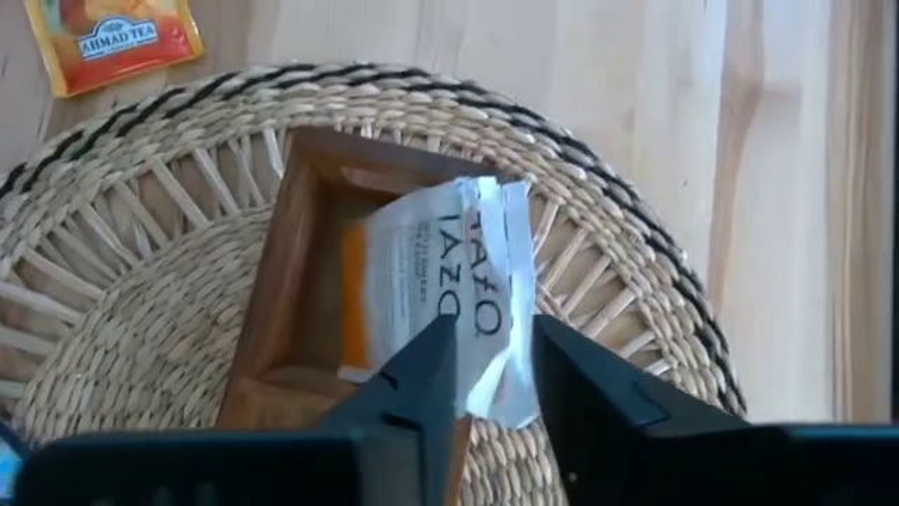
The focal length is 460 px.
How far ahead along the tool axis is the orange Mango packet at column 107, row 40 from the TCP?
Around 12.9 cm

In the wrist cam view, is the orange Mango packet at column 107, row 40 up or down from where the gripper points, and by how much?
Up 7.5 cm

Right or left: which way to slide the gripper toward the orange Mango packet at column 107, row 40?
Left

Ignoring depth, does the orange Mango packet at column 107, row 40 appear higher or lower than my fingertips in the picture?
Higher

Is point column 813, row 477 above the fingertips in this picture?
No

